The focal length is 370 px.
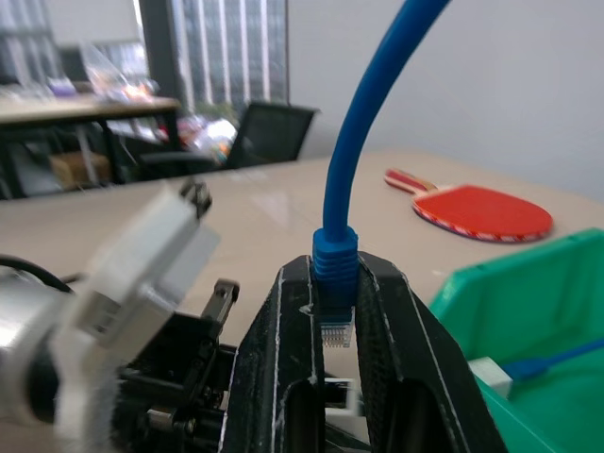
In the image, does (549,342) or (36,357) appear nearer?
(36,357)

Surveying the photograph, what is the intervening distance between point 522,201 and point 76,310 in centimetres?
54.6

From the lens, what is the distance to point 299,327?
65 millimetres

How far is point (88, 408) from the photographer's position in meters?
0.132

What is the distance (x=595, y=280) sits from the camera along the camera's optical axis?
24.7 centimetres

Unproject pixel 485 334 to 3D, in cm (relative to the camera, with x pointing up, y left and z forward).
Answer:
(-6.3, -11.0, 21.5)

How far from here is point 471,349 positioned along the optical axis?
21.3 cm

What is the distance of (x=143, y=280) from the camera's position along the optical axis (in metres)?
0.115

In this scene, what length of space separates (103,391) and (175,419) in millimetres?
32

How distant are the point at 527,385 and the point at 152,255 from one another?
0.762ft

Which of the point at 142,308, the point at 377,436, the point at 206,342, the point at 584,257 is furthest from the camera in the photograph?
the point at 584,257

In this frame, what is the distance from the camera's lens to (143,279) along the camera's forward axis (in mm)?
115

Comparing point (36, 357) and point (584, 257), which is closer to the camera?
point (36, 357)

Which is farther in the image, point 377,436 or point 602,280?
point 602,280

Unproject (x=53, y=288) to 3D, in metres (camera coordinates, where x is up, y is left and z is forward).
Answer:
(-0.030, 0.117, 0.176)

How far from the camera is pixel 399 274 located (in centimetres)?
8.1

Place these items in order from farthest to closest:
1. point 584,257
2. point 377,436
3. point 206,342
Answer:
point 584,257 > point 206,342 > point 377,436

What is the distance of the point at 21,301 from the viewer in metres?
0.149

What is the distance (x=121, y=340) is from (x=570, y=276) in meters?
0.264

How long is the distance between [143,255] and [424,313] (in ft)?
0.283

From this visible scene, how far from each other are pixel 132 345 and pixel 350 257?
0.090m

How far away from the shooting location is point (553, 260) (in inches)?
8.99

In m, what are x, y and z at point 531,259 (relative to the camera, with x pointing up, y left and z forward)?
(-0.020, -0.140, 0.220)
